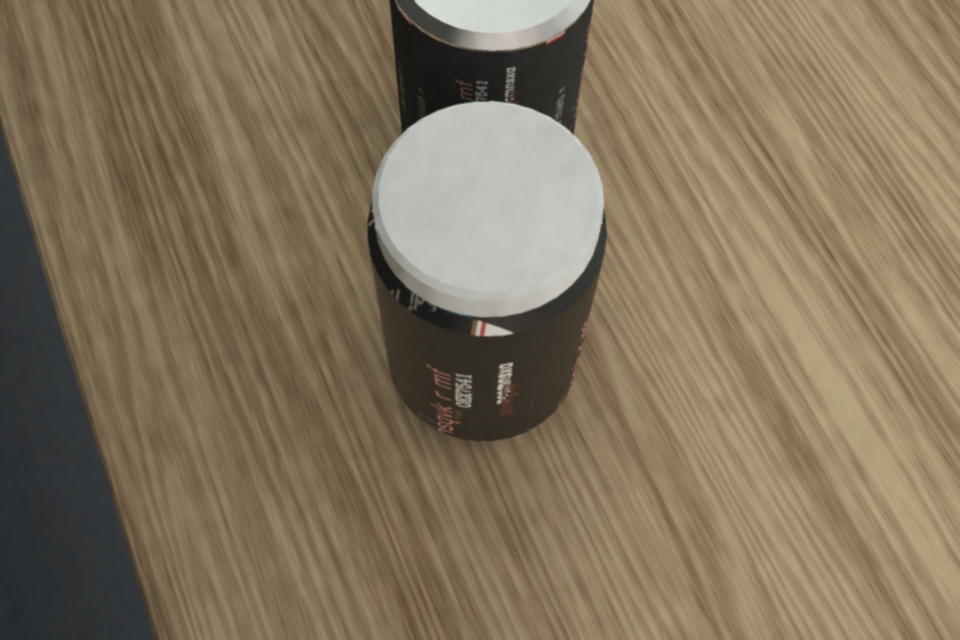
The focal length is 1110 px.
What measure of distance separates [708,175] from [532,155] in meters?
0.166

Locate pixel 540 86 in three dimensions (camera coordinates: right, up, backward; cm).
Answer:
(2.2, 8.4, -39.8)

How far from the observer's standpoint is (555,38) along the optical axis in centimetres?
37.8

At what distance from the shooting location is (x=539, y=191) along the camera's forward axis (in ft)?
1.081

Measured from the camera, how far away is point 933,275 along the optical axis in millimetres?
459

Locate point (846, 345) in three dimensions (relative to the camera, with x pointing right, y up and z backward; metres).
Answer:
(0.147, -0.010, -0.445)

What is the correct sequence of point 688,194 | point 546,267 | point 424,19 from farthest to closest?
point 688,194, point 424,19, point 546,267

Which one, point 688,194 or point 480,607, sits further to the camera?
point 688,194

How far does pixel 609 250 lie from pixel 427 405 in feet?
0.368

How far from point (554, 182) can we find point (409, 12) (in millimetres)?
92

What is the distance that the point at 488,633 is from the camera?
0.395m

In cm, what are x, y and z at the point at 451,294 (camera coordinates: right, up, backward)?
(-0.8, 0.7, -31.7)

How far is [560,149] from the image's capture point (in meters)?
0.336

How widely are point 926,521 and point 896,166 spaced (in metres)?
0.157

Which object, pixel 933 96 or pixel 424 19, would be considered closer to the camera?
pixel 424 19

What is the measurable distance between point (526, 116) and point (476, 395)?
9.6 centimetres

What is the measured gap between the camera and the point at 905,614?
40.0 cm

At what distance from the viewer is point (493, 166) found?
1.093 ft

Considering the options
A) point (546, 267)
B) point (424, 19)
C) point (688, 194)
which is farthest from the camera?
point (688, 194)

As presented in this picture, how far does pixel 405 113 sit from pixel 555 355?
13.3 centimetres

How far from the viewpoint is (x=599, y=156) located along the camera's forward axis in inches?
18.96

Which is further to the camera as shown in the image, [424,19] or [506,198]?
[424,19]

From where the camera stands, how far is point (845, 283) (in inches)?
17.97
